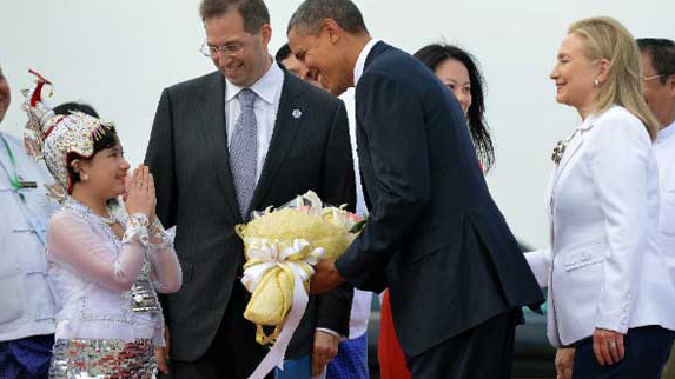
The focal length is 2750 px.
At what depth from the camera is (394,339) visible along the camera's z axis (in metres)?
9.27

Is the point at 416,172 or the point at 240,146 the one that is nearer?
the point at 416,172

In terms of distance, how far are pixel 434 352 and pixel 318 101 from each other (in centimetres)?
207

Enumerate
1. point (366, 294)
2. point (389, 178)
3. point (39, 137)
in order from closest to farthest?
point (389, 178) → point (39, 137) → point (366, 294)

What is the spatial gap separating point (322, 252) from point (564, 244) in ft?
2.66

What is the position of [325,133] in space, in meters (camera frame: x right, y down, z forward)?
(-0.04, -0.19, 9.47)

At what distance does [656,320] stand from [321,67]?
1.25 m

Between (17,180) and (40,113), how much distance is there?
548 mm

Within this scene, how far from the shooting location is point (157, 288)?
9031 mm

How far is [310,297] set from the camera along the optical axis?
9.51 meters

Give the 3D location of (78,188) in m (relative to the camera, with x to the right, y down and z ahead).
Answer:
(-0.84, 0.00, 8.87)

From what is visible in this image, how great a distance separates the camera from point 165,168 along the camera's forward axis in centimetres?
943

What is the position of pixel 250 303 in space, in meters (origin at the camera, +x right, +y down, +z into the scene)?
(-0.25, 0.32, 7.86)

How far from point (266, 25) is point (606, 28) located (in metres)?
1.55

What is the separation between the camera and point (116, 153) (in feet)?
29.3

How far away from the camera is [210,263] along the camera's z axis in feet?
30.2

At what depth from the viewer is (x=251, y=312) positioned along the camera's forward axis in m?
7.80

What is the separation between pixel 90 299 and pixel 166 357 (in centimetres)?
85

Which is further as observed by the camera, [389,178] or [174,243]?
[174,243]

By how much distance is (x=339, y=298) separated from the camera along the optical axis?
944cm

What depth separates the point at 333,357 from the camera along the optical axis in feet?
32.1

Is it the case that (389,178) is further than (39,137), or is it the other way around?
(39,137)

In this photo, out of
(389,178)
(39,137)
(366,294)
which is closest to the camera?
(389,178)
